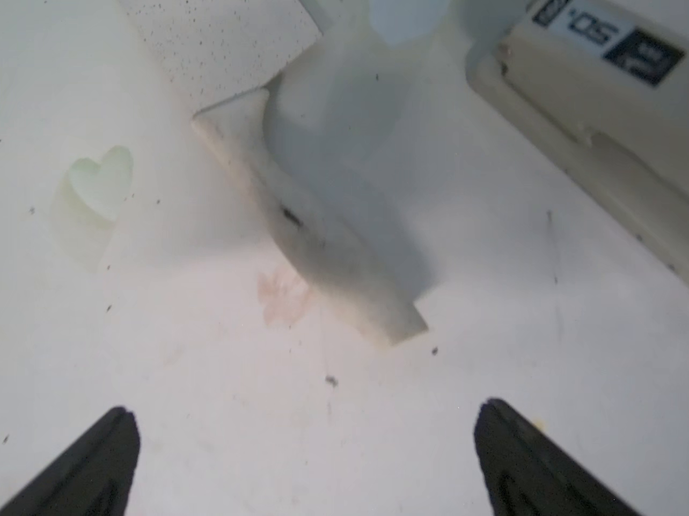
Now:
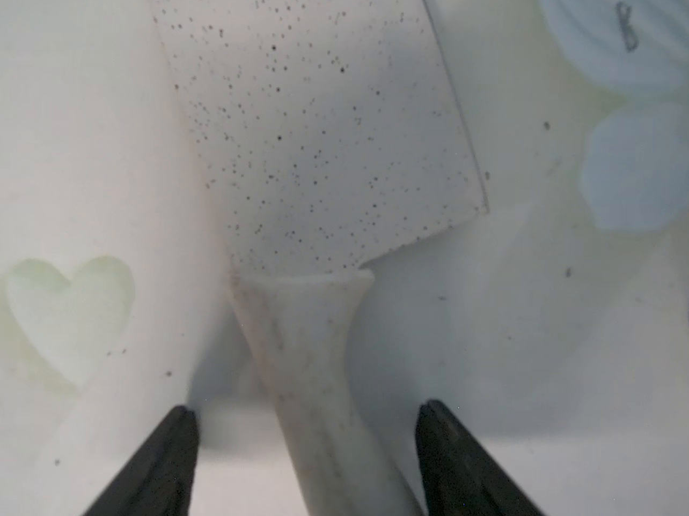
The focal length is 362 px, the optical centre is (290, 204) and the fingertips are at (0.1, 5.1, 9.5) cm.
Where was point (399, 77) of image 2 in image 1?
out of view
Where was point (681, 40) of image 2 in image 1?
out of view
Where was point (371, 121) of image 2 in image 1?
[245, 15]
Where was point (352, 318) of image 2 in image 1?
[262, 117]
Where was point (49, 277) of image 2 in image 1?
[89, 166]
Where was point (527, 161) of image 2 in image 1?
[335, 21]
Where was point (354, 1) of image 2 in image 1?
out of view
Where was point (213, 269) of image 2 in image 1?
[177, 135]
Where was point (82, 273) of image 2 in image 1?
[105, 158]
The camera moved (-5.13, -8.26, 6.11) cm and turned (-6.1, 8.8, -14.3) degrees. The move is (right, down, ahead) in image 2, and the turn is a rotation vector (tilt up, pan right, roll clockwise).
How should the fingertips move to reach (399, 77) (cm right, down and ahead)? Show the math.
Match in image 1: out of view, so can't triangulate
Depth ≈ 10.1 cm
Right of the camera ≈ 3.1 cm
Down from the camera ≈ -3.3 cm
Offset = (right, down, depth) - fingertips = (3.1, -3.3, 10.1) - (0.1, 5.1, 9.5) = (3.0, -8.4, 0.6) cm
If I closed now, would that point be between the fingertips? no
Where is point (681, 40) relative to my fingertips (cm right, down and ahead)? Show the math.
Match in image 1: out of view, so can't triangulate
Depth ≈ 10.5 cm
Right of the camera ≈ 11.4 cm
Down from the camera ≈ -4.5 cm
Offset = (right, down, depth) - fingertips = (11.4, -4.5, 10.5) - (0.1, 5.1, 9.5) = (11.3, -9.6, 1.0) cm
If I closed now, would that point be between the fingertips? no
